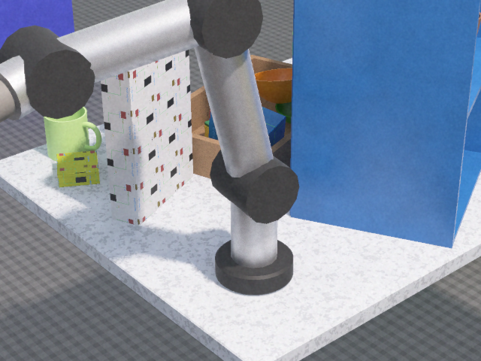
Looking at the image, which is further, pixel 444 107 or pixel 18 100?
pixel 444 107

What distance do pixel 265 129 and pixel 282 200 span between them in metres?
0.112

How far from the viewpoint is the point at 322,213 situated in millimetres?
1712

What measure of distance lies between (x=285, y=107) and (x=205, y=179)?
0.983 ft

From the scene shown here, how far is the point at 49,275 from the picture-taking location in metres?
2.990

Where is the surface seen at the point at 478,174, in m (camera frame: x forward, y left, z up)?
(1.845, -0.428, 0.012)

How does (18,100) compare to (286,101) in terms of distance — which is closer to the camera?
(18,100)

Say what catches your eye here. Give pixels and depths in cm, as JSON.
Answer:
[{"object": "box", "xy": [77, 168], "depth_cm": 183.8}]

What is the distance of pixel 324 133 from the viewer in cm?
163.9

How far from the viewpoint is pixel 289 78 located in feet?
6.866

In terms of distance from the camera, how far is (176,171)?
1800 millimetres

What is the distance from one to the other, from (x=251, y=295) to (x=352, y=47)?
40.4 centimetres

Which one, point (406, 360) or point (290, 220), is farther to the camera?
point (406, 360)

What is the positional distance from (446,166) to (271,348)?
0.405 meters

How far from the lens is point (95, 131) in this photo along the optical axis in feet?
6.196

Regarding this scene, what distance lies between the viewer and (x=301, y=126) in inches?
64.89

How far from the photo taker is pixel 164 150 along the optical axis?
1740 millimetres

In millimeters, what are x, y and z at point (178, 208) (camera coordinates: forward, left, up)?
(1767, 107, -49)
